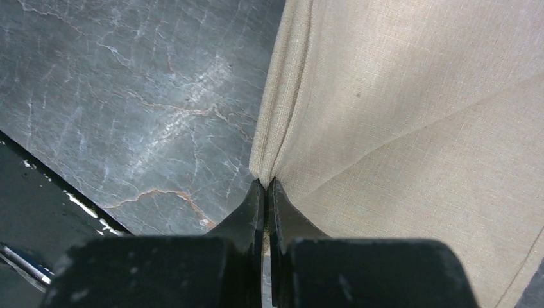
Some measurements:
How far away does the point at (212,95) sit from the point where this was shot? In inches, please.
7.5 in from the camera.
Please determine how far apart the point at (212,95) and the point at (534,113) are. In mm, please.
Around 213 mm.
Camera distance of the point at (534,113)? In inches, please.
The camera is 7.1 in from the point at (534,113).
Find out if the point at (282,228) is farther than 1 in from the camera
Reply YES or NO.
YES
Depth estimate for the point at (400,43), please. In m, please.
Approximately 0.178 m.
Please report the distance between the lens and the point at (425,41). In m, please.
Estimated at 0.177 m.
